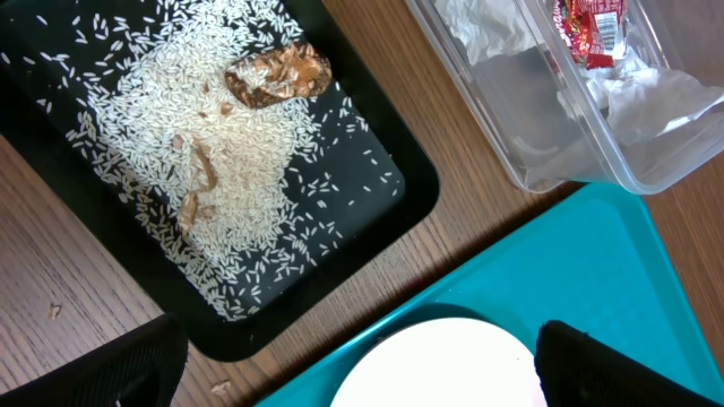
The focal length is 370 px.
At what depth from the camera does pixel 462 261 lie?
295mm

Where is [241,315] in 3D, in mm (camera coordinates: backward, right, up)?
(-258, -86, -78)

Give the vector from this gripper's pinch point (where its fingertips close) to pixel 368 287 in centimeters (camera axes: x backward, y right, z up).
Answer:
(-18.5, 0.4, -2.9)

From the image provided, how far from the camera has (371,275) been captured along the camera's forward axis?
280 millimetres

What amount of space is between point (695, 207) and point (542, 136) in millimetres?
212

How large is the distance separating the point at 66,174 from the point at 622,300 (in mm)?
440

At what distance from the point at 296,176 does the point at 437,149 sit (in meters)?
0.110

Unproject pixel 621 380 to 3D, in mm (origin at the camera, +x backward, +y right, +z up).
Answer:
(-66, 47, -32)

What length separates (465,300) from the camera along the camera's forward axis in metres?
0.296

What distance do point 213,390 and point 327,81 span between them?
0.233m

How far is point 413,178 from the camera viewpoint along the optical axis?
26.8 cm

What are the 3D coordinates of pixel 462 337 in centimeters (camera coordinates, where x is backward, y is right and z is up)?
(-28.7, 7.7, -10.4)

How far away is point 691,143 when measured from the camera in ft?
0.719

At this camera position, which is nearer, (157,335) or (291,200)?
(157,335)

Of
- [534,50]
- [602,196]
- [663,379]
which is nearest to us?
[663,379]

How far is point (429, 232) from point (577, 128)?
12.4cm

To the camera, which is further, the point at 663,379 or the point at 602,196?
the point at 602,196

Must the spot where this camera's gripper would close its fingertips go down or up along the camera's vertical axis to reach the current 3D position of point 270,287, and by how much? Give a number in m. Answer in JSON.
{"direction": "down", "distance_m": 0.025}

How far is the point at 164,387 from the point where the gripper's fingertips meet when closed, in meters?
0.048

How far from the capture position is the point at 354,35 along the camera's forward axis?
26.7 centimetres

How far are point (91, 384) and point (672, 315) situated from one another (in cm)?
43.9

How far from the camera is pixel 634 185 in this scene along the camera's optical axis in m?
0.198

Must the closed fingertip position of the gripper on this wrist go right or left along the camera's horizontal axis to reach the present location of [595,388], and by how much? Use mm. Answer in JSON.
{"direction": "right", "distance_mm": 47}

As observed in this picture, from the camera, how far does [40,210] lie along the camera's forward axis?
0.768 feet

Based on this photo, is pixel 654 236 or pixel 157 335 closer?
pixel 157 335

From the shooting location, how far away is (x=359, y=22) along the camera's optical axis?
267 mm

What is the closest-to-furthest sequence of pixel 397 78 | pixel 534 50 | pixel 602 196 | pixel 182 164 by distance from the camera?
pixel 534 50, pixel 182 164, pixel 397 78, pixel 602 196
